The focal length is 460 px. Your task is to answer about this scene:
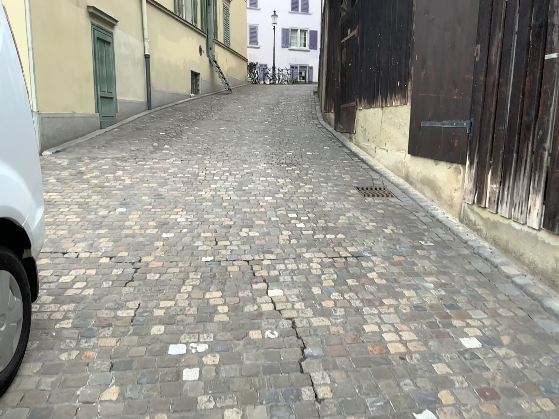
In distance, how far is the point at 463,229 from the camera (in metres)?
4.28

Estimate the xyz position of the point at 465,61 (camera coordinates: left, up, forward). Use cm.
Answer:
(-174, 136, 424)

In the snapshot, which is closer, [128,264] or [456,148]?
[128,264]

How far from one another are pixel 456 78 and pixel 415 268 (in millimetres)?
2047

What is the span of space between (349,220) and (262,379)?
2.55 meters

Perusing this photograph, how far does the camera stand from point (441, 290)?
3.11 metres

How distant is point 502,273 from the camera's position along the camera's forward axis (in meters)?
3.41

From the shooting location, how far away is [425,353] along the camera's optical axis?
241 centimetres

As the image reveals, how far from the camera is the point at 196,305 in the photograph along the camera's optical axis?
2.84 meters

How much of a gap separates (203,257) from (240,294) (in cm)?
68

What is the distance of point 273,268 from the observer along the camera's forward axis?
341 centimetres

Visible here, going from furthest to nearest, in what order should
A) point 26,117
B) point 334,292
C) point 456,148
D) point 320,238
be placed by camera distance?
1. point 456,148
2. point 320,238
3. point 334,292
4. point 26,117

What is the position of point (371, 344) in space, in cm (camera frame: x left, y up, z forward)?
(-51, -72, 248)

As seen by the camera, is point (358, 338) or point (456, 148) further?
point (456, 148)

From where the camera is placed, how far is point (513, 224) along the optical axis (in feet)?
11.4

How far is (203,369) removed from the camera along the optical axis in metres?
2.24

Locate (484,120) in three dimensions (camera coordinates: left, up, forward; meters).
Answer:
(-1.76, 0.75, 3.89)

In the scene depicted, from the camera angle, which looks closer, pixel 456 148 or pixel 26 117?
pixel 26 117

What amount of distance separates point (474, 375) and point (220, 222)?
2.67m

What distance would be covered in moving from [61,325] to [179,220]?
191cm

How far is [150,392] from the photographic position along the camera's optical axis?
2.07 m

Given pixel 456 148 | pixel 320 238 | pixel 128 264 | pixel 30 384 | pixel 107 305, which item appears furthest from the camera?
pixel 456 148

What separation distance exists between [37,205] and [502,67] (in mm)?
3431
